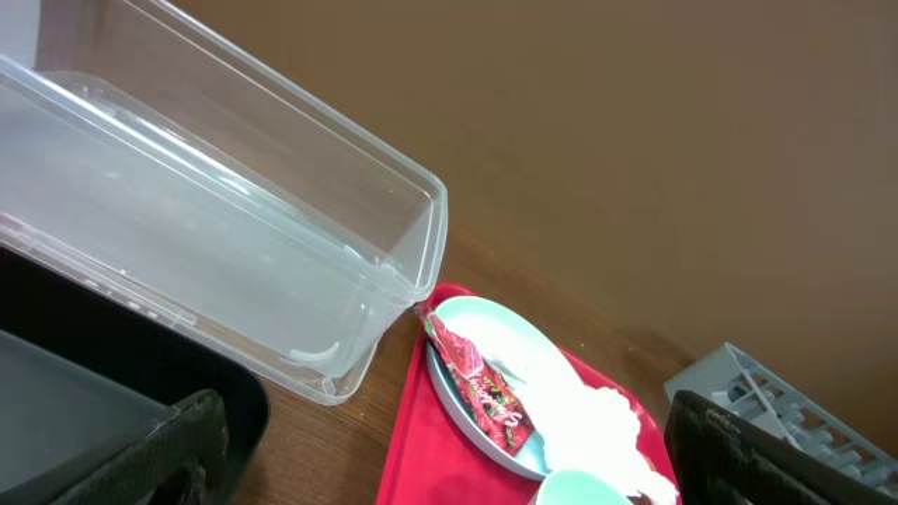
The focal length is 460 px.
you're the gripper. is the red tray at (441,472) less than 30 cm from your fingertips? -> Yes
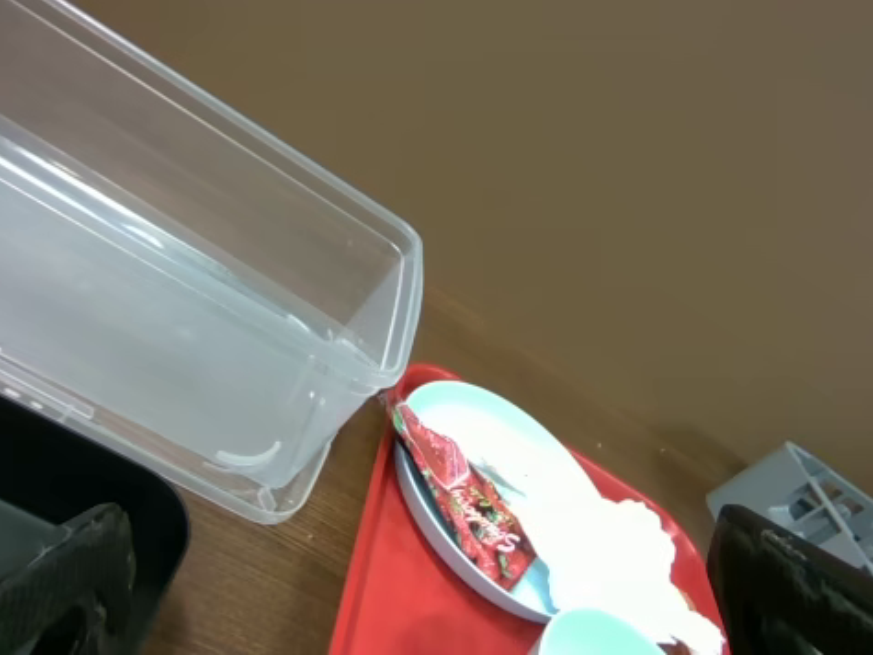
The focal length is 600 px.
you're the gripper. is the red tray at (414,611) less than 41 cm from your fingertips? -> Yes
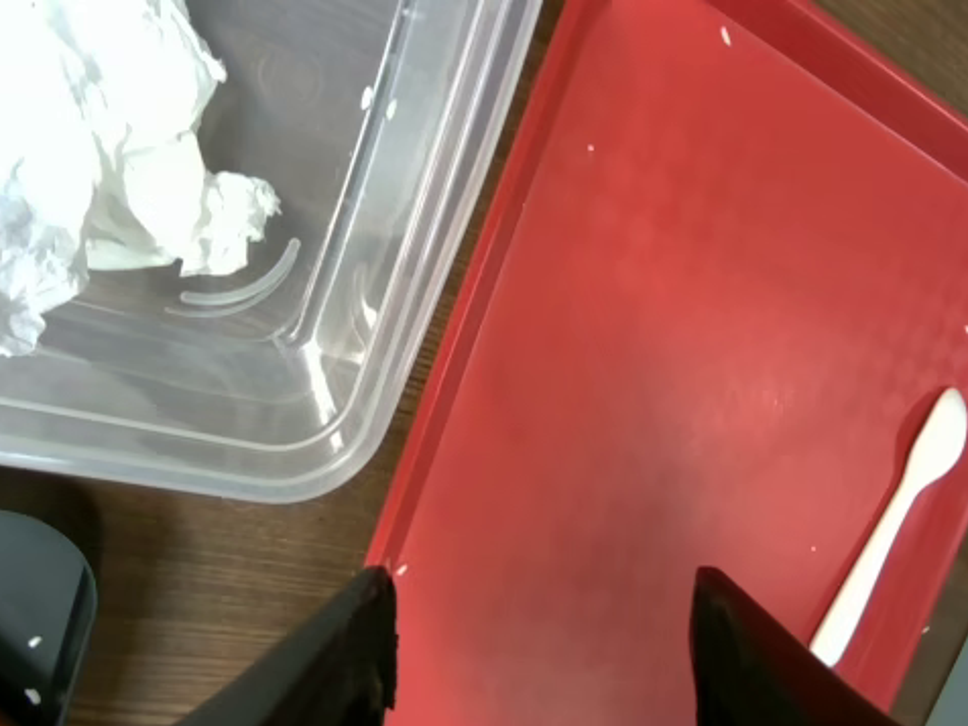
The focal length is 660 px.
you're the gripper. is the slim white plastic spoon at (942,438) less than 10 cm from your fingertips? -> No
